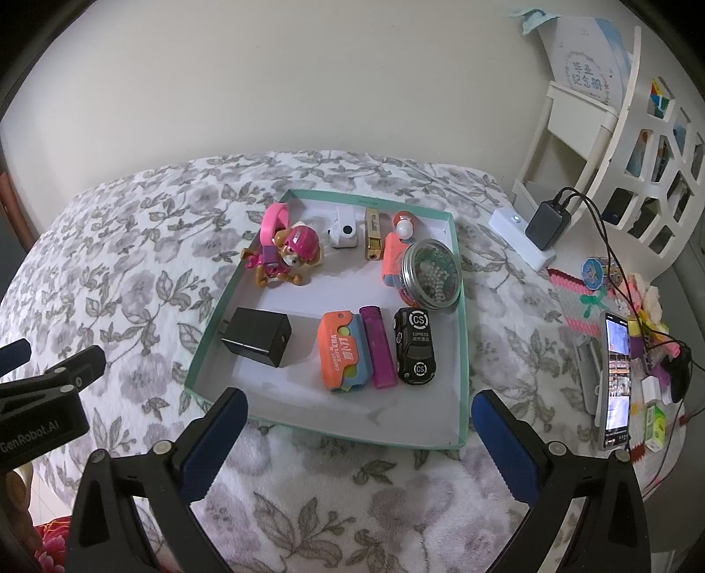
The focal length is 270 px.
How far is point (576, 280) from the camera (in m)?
0.350
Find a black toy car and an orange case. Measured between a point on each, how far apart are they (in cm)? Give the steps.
Black toy car: pixel (414, 346), depth ≈ 22.6 cm
Orange case: pixel (341, 350), depth ≈ 22.3 cm
Offset in the image plane ≈ 6.1 cm
Depth offset = 22.6 − 22.3 = 0.3 cm
Straight-line distance = √(offset in the image plane² + depth offset²) = √(6.1² + 0.3²) = 6.1 cm
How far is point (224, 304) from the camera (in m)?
0.242
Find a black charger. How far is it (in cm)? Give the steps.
Position in the image: (258, 337)
Edges: (248, 358), (264, 310)
Size in pixels = √((264 − 248)² + (358 − 310)²) = 51 px
Real size ≈ 4.4 cm
Distance from the camera = focal length × real size ÷ size in pixels = 270 × 4.4 ÷ 51 = 23.3 cm
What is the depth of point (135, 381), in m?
0.207
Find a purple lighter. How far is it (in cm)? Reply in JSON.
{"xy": [378, 347], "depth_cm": 23.9}
